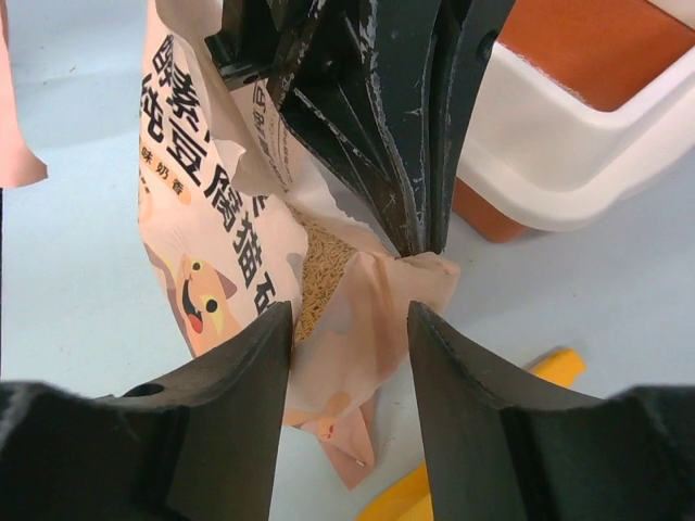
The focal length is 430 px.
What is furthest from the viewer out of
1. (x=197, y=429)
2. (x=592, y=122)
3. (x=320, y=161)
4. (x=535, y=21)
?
(x=535, y=21)

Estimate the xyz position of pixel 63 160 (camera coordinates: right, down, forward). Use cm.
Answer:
(-28.0, -10.0, 40.8)

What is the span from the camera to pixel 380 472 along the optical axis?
12.08 inches

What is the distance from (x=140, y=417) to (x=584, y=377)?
0.374m

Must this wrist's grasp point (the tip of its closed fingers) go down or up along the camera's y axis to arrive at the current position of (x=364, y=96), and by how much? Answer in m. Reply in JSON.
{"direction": "up", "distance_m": 0.071}

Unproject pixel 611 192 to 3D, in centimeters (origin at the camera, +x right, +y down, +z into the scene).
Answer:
(17.7, -4.8, 28.8)

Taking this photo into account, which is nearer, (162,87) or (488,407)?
(488,407)

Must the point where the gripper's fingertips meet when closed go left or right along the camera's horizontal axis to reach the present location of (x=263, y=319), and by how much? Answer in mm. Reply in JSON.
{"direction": "left", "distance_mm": 25}

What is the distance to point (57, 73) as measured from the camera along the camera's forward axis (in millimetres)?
454

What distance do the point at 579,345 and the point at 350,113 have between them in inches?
12.10

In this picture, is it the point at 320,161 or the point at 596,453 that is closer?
the point at 596,453

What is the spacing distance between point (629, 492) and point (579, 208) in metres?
0.282

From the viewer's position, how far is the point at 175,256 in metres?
0.248

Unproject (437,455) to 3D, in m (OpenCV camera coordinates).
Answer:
(0.021, 0.047, 0.103)

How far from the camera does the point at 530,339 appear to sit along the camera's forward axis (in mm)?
355

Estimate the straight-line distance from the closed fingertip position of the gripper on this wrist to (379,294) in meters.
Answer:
0.024

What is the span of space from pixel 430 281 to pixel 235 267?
9.9cm

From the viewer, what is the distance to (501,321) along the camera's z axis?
0.361 meters

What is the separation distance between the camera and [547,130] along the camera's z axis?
0.257 metres

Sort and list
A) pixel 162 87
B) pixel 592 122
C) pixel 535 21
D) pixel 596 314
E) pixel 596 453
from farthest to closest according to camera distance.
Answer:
pixel 535 21 > pixel 596 314 > pixel 592 122 > pixel 162 87 > pixel 596 453

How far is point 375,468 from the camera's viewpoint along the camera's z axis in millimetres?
307

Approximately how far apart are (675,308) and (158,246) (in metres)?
0.426

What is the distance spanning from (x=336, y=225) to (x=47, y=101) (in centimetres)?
43.6

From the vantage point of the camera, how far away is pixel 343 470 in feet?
0.996

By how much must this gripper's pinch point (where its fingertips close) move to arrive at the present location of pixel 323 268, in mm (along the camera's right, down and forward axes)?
(-11, -15, 21)

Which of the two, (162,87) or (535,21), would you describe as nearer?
(162,87)

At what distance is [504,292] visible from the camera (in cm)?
37.2
